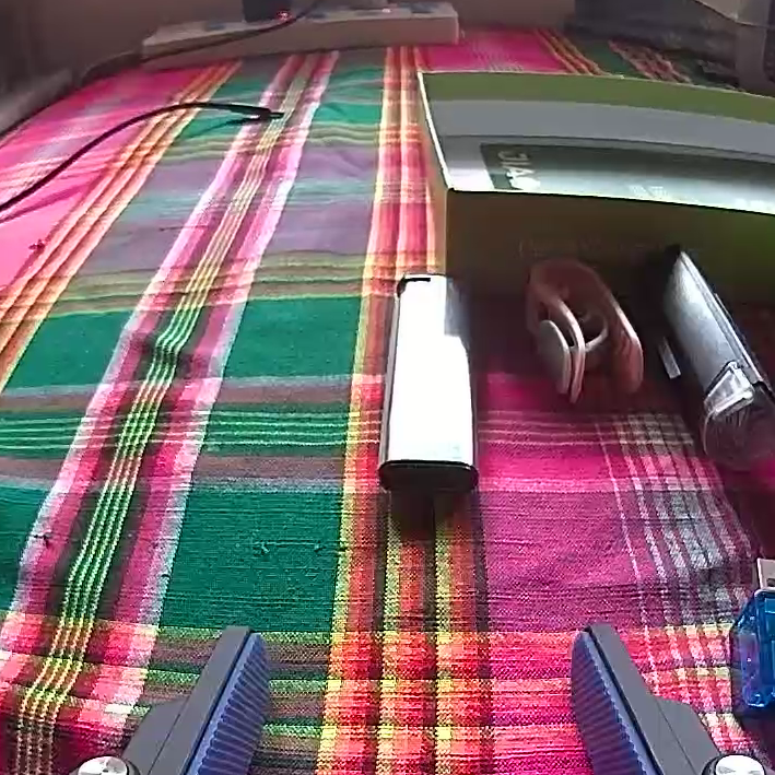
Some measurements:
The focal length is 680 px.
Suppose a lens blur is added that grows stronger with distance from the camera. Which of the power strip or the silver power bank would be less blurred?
the silver power bank
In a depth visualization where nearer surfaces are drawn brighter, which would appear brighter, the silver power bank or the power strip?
the silver power bank
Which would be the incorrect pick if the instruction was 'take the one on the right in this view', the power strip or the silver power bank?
the power strip
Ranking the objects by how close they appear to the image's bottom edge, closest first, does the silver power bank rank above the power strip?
yes
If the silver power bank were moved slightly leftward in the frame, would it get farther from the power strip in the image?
no
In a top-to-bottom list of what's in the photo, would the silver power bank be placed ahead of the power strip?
no
